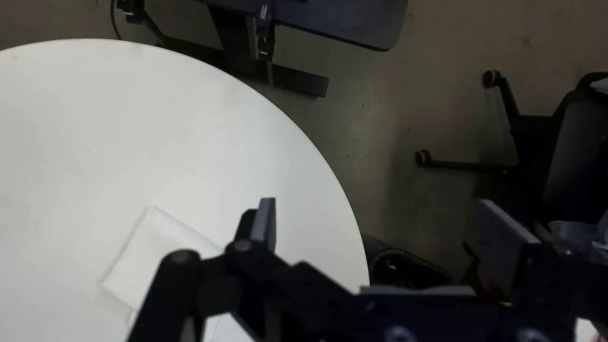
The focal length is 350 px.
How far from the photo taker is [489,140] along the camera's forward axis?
1.363m

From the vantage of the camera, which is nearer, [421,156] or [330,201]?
[330,201]

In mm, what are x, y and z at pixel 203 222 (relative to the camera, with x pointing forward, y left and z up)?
(580, 169, -83)

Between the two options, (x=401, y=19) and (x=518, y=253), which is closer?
(x=518, y=253)

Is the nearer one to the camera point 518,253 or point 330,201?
point 518,253

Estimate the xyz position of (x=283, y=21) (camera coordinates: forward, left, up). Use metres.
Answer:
(0.494, 0.031, 0.215)

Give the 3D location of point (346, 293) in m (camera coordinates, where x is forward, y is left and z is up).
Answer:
(0.090, -0.011, -0.031)

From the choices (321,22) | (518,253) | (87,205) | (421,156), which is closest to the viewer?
(518,253)

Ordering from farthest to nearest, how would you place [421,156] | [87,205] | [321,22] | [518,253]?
[421,156]
[87,205]
[321,22]
[518,253]

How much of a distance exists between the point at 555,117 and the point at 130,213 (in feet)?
2.946

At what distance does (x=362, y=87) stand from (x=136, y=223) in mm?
979

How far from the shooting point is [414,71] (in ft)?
4.353

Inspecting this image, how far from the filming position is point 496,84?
4.250ft

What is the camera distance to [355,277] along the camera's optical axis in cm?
58.9

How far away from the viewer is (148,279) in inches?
22.71

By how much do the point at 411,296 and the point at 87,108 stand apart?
2.024 feet

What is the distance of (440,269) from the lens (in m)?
0.992

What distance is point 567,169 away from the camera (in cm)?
75.2

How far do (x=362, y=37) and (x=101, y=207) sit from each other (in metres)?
0.490

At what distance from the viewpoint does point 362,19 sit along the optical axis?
501 millimetres

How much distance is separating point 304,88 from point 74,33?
2.914 feet

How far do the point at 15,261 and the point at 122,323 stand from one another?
0.197 m

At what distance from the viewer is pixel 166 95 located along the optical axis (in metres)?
0.571
